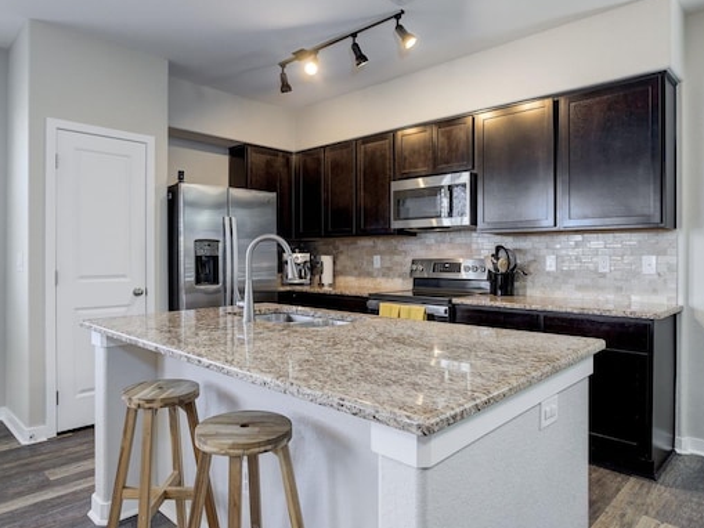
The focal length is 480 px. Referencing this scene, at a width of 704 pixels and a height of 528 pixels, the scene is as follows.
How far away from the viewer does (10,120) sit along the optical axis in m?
3.49

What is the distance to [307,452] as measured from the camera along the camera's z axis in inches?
62.6

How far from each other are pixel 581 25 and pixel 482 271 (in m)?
1.79

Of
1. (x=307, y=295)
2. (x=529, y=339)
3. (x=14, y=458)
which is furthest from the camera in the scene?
(x=307, y=295)

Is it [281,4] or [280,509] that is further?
[281,4]

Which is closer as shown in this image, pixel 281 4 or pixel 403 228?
pixel 281 4

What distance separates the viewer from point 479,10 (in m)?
2.93

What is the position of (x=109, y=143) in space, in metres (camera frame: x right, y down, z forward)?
(-1.74, -0.87, 3.46)

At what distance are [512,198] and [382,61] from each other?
4.87 ft

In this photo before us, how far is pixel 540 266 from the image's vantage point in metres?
3.52

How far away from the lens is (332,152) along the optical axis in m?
4.59

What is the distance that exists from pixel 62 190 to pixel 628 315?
357 cm

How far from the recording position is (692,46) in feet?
9.61

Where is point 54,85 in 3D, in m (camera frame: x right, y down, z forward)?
(-1.98, -1.19, 3.19)

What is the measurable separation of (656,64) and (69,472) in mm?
3985

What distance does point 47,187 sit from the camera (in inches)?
125

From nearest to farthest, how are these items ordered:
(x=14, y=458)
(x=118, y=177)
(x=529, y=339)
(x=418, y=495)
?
1. (x=418, y=495)
2. (x=529, y=339)
3. (x=14, y=458)
4. (x=118, y=177)

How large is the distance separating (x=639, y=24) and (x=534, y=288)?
1766 millimetres

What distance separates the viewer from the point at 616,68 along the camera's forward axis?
114 inches

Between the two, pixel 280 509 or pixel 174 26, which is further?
pixel 174 26

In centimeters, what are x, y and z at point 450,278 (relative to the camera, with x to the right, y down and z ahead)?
(81, 12, 398)

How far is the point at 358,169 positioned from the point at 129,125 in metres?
1.89

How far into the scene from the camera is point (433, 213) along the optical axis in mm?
3751
